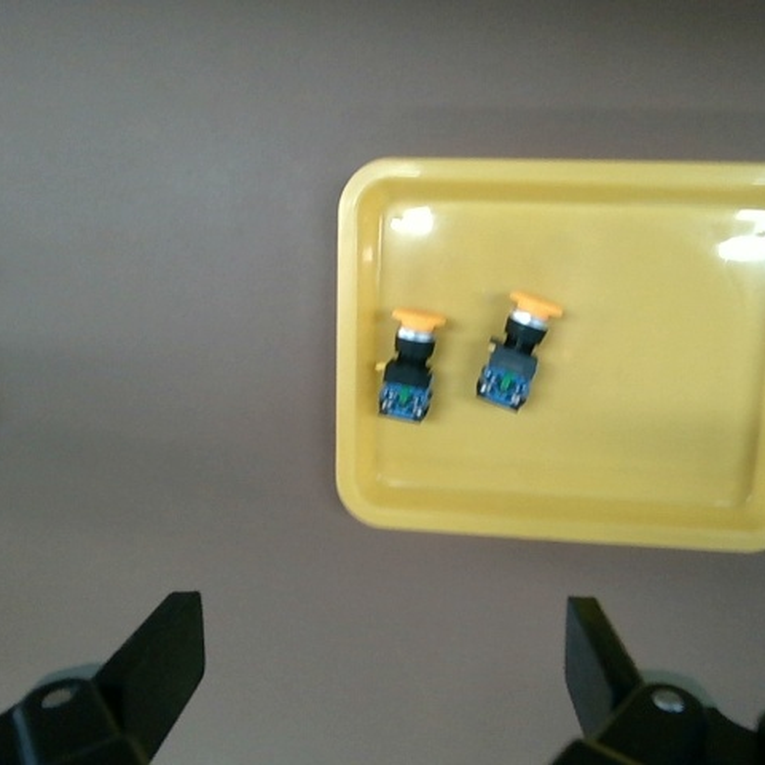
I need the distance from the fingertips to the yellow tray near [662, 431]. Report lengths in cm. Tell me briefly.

Approximately 34.5 cm.

